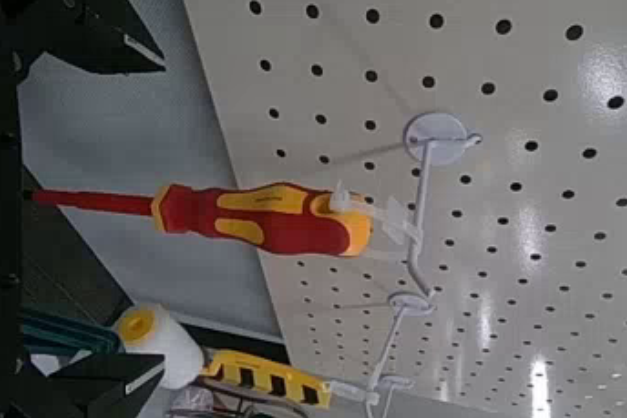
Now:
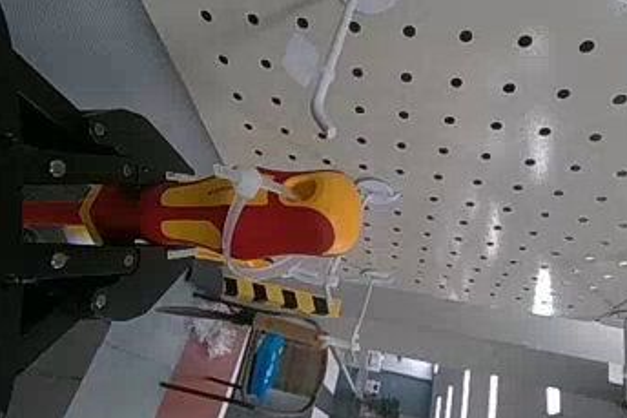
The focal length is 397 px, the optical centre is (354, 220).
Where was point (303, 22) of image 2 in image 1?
[370, 165]
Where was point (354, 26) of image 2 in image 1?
[415, 171]
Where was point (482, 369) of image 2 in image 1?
out of view
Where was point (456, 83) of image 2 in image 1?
[501, 221]
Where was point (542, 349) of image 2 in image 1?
out of view
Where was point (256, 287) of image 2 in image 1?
[243, 372]
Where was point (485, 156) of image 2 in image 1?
[522, 280]
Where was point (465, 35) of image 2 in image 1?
[514, 186]
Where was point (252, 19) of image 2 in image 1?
[323, 159]
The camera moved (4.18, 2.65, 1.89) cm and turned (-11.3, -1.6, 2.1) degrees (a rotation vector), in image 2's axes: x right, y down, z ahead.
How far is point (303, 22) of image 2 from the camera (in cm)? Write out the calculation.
In image 1: (370, 165)
Lens distortion: small
With the camera's turn undone = (370, 165) rotated by (11.3, 1.6, -2.1) degrees = (379, 81)
Disparity in x = 379 − 303 = 76 px
Pixels from centre = 379 − 354 = 25 px
Depth = (focal length × move right − pixels from centre × move ahead) / disparity = (397 × 4.18 − 25 × 1.89) / 76 = (1659.46 − 47.25) / 76 = 1612.21 / 76 = 21.2 cm
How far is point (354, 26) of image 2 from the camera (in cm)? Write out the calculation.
In image 1: (415, 171)
Lens distortion: small
With the camera's turn undone = (415, 171) rotated by (11.3, 1.6, -2.1) degrees = (426, 85)
Disparity in x = 426 − 354 = 72 px
Pixels from centre = 426 − 354 = 72 px
Depth = (focal length × move right − pixels from centre × move ahead) / disparity = (397 × 4.18 − 72 × 1.89) / 72 = (1659.46 − 136.08) / 72 = 1523.38 / 72 = 21.2 cm
